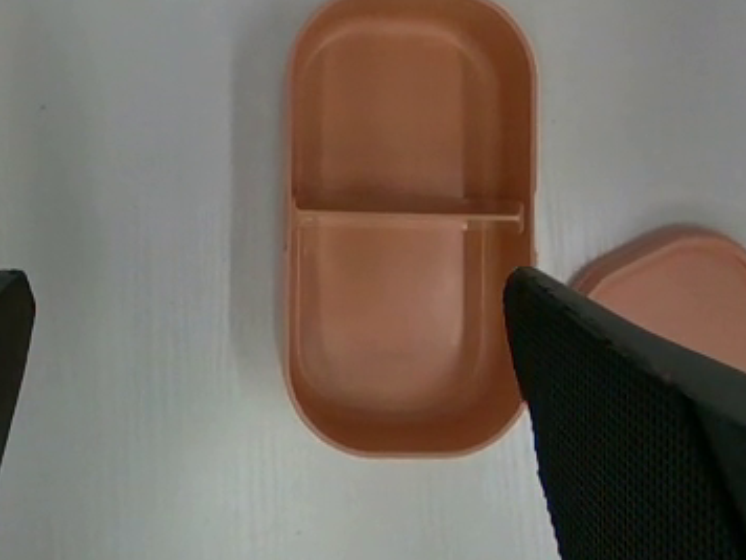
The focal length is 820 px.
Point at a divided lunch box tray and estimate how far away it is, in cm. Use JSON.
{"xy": [409, 103], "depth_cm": 36.7}
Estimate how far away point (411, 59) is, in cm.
36.7
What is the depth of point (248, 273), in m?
0.365
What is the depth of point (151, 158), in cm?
36.5
